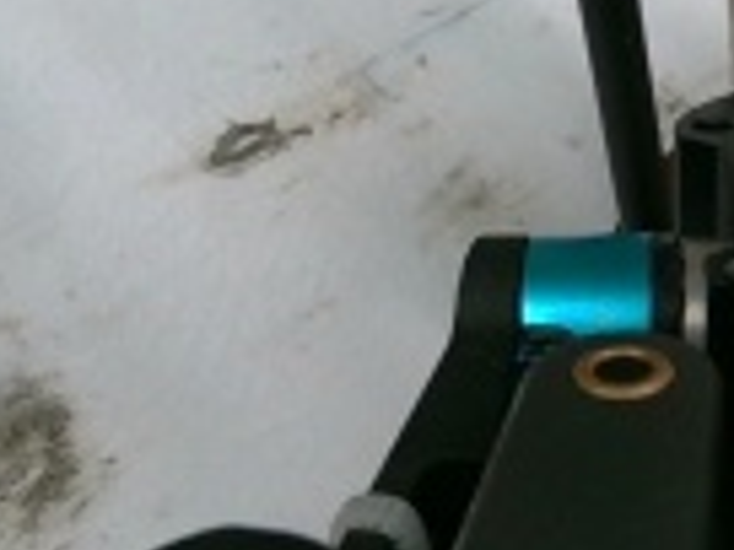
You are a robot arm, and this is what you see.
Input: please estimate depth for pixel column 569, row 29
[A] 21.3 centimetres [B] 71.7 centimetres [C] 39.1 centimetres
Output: A
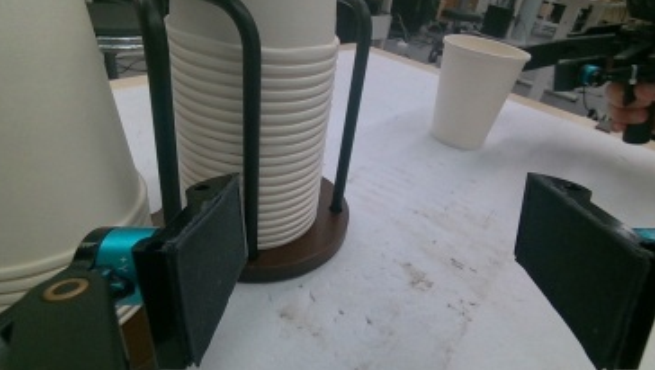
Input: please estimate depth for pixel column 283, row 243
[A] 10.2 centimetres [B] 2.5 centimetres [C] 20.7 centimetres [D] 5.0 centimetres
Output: C
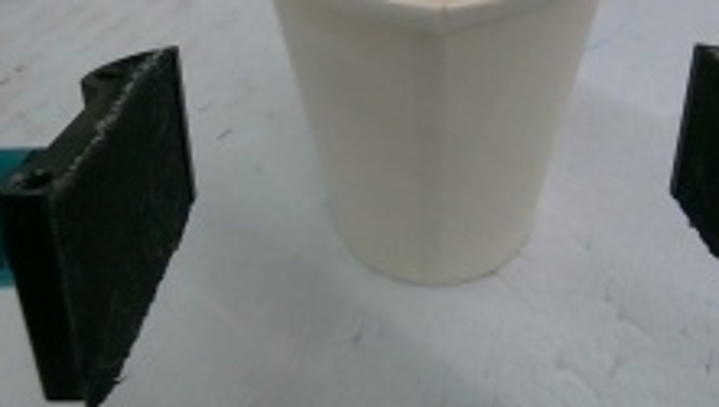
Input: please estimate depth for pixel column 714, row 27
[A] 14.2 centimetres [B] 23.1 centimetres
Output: B
